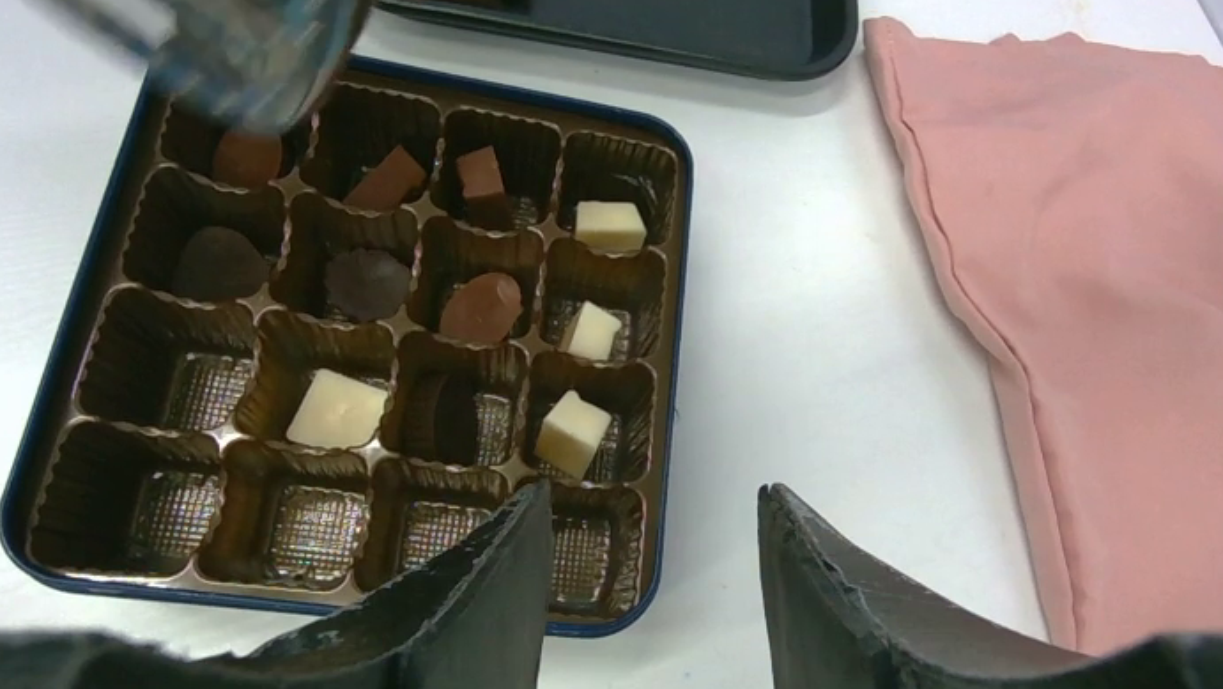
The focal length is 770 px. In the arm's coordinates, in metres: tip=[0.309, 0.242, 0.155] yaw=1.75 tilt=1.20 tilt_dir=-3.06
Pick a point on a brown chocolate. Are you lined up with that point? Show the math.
Brown chocolate: pixel (397, 178)
Going straight down, the gripper lands at: (568, 570)
Gap right in the picture ≈ -0.072 m
Gap up in the picture ≈ 0.140 m
Picture right, in the arm's axes = (cos(yaw), sin(yaw)) = (cos(1.75), sin(1.75)) = (-0.178, 0.984)
Picture up, in the arm's axes = (-sin(yaw), cos(yaw)) = (-0.984, -0.178)
Move = gap right × picture right + gap up × picture up = -0.072 × (-0.178, 0.984) + 0.140 × (-0.984, -0.178) = (-0.125, -0.096) m
Goal = tip + move = (0.309, 0.242) + (-0.125, -0.096) = (0.184, 0.146) m
Distance to move = √((-0.125)² + (-0.096)²) = 0.158 m
Lined up (within 0.02 m)? 0.158 ≥ 0.02, so no
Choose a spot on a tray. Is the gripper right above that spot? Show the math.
Tray: pixel (167, 502)
Going straight down, the gripper lands at: (568, 570)
Gap right in the picture ≈ -0.137 m
Gap up in the picture ≈ 0.019 m
Picture right, in the arm's axes = (cos(yaw), sin(yaw)) = (cos(1.75), sin(1.75)) = (-0.178, 0.984)
Picture up, in the arm's axes = (-sin(yaw), cos(yaw)) = (-0.984, -0.178)
Move = gap right × picture right + gap up × picture up = -0.137 × (-0.178, 0.984) + 0.019 × (-0.984, -0.178) = (0.006, -0.138) m
Goal = tip + move = (0.309, 0.242) + (0.006, -0.138) = (0.315, 0.104) m
Distance to move = √(0.006² + (-0.138)²) = 0.138 m
Lined up (within 0.02 m)? 0.138 ≥ 0.02, so no
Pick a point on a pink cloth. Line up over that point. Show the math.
Pink cloth: pixel (1163, 201)
Going straight down, the gripper lands at: (568, 570)
Gap right in the picture ≈ 0.265 m
Gap up in the picture ≈ 0.168 m
Picture right, in the arm's axes = (cos(yaw), sin(yaw)) = (cos(1.75), sin(1.75)) = (-0.178, 0.984)
Picture up, in the arm's axes = (-sin(yaw), cos(yaw)) = (-0.984, -0.178)
Move = gap right × picture right + gap up × picture up = 0.265 × (-0.178, 0.984) + 0.168 × (-0.984, -0.178) = (-0.212, 0.231) m
Goal = tip + move = (0.309, 0.242) + (-0.212, 0.231) = (0.097, 0.473) m
Distance to move = √((-0.212)² + 0.231²) = 0.314 m
Lined up before moving (within 0.02 m)? 0.314 ≥ 0.02, so no
